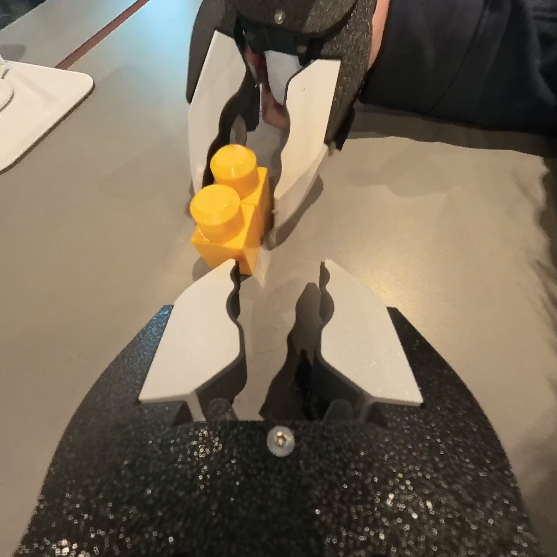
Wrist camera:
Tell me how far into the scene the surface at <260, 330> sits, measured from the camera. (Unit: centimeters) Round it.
15 centimeters
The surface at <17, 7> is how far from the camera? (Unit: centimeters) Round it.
189 centimeters
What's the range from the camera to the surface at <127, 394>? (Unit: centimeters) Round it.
6 centimeters
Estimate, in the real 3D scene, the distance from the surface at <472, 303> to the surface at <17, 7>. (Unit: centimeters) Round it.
359 centimeters
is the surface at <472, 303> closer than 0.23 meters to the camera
yep
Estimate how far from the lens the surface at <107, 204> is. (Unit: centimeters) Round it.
20 centimeters
